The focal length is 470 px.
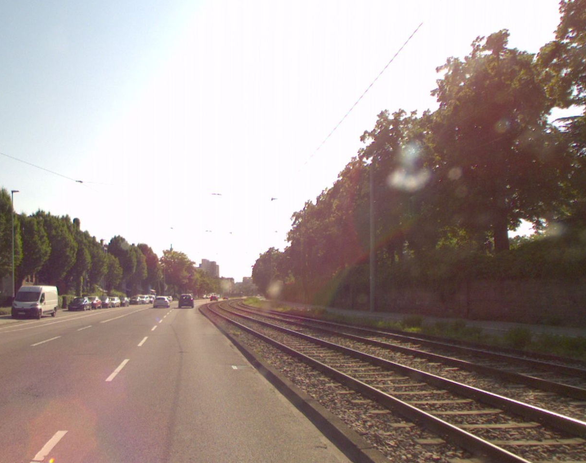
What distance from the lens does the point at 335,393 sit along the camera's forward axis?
7.63m

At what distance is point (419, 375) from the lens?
30.9 feet

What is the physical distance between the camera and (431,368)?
10.8 meters

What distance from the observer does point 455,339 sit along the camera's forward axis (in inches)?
609

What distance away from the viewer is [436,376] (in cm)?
976

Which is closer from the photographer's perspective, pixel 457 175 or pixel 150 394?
pixel 150 394

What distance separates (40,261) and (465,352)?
125ft

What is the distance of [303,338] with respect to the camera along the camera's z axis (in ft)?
56.7

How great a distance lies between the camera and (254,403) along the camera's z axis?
21.3 ft

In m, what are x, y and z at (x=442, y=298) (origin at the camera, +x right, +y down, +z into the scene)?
(7.34, 3.58, 26.81)

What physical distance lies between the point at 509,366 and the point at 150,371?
25.6ft

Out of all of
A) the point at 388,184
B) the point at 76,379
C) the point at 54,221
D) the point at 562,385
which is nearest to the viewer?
the point at 76,379

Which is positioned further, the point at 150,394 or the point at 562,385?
the point at 562,385

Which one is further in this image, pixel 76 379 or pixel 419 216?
pixel 419 216

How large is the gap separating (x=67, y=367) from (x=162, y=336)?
7.46 m

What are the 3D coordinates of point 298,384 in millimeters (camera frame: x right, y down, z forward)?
(53, 2561, 7984)

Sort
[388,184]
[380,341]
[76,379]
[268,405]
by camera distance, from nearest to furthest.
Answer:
[268,405] < [76,379] < [380,341] < [388,184]

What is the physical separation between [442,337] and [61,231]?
149ft

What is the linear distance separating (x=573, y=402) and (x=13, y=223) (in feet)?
127

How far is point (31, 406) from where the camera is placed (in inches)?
221

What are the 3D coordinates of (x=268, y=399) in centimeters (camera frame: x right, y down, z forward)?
(-38, 244, 677)

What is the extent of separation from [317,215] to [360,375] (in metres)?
56.9

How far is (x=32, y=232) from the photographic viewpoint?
39327 mm
